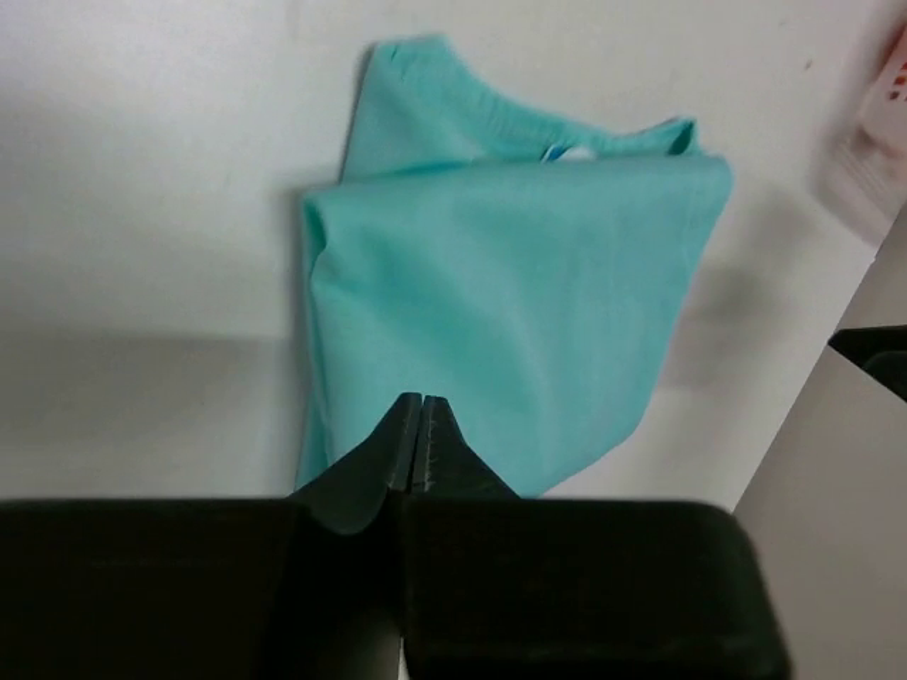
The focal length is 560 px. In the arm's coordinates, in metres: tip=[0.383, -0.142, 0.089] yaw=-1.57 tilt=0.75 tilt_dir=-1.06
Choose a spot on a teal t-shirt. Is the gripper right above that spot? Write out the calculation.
Teal t-shirt: pixel (510, 284)
Where the gripper would land: (311, 318)
Error right in the picture ≈ 0.081 m
Error up in the picture ≈ -0.005 m (as if seen from straight overhead; perspective puts the point's pixel above the landing spot)
Picture right, in the arm's axes = (cos(yaw), sin(yaw)) = (cos(-1.57), sin(-1.57)) = (0.001, -1.000)
Picture up, in the arm's axes = (-sin(yaw), cos(yaw)) = (1.000, 0.001)
Move = error right × picture right + error up × picture up = 0.081 × (0.001, -1.000) + (-0.005) × (1.000, 0.001) = (-0.005, -0.081) m
Target = tip + move = (0.383, -0.142) + (-0.005, -0.081) = (0.378, -0.223) m
Length of the move = √((-0.005)² + (-0.081)²) = 0.081 m
Lined up (within 0.02 m)? 0.081 ≥ 0.02, so no
